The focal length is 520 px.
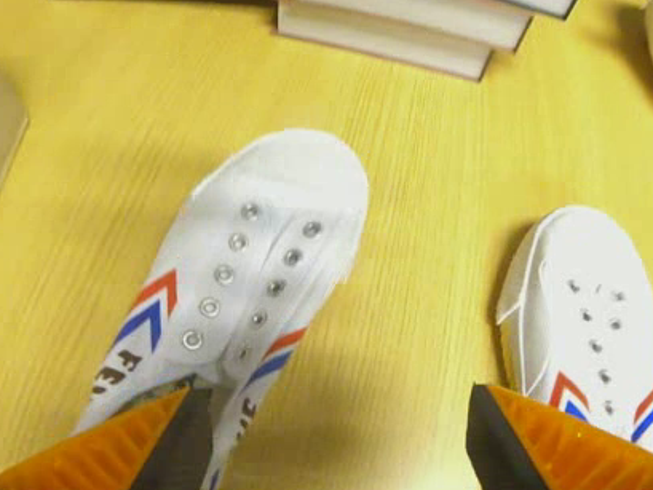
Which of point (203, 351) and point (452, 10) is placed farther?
point (452, 10)

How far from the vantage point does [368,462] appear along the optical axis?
0.232 metres

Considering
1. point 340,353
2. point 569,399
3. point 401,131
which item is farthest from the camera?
point 401,131

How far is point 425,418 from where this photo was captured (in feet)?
0.797

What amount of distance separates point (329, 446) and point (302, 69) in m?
0.279

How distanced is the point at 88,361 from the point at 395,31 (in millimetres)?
315

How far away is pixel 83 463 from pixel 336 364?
0.164 metres

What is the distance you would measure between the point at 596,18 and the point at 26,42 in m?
0.540

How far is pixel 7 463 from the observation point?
21.6 centimetres

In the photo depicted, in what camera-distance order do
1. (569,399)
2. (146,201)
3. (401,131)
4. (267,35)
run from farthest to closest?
(267,35) → (401,131) → (146,201) → (569,399)

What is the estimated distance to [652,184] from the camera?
1.077 ft

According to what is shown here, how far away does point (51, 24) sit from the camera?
362 millimetres

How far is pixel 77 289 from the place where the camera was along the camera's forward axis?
263 mm

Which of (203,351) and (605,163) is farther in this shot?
(605,163)

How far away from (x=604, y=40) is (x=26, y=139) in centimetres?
50.3

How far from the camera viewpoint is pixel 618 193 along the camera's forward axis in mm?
321

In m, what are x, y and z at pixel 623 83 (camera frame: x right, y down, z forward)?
(0.259, -0.155, 0.383)

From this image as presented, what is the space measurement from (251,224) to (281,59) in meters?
0.179

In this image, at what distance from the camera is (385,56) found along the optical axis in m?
0.364

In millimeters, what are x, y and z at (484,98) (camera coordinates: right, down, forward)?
(114, -120, 353)

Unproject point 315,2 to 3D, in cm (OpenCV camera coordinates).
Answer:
(-0.9, -19.4, 33.1)

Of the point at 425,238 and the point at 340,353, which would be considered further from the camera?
the point at 425,238

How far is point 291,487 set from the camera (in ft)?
0.734
